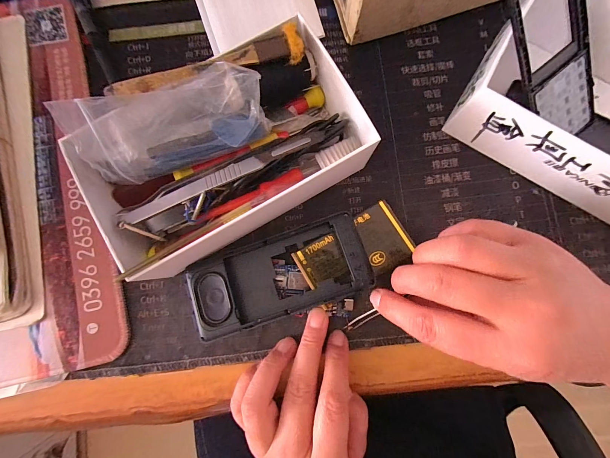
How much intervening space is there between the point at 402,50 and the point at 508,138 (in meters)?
0.11

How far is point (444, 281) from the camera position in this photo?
0.14 meters

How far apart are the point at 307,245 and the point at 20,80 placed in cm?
26.3

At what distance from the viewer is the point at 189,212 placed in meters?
0.17

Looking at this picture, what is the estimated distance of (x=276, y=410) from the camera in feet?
0.59

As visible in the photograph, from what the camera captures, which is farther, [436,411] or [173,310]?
[436,411]

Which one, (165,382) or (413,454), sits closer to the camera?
(165,382)

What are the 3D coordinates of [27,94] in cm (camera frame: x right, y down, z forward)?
(-22.1, -10.7, 21.9)

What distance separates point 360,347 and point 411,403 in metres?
0.25

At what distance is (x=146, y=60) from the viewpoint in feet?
0.75

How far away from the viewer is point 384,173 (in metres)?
0.21

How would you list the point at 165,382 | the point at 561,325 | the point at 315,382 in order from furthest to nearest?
the point at 165,382 > the point at 315,382 > the point at 561,325

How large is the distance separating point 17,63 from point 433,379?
408mm

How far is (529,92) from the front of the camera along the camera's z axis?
17.9 centimetres

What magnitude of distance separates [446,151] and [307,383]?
0.644ft

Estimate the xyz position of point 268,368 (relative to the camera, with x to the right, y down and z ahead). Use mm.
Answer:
(-24, 91, 179)

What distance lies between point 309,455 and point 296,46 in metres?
0.25

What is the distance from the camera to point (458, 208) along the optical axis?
210 mm

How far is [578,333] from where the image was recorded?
0.436ft

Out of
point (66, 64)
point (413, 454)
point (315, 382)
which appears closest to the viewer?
point (315, 382)

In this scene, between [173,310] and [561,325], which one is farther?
[173,310]

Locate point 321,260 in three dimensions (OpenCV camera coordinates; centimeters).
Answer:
(1.2, 2.3, 19.6)

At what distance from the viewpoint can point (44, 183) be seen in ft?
0.70
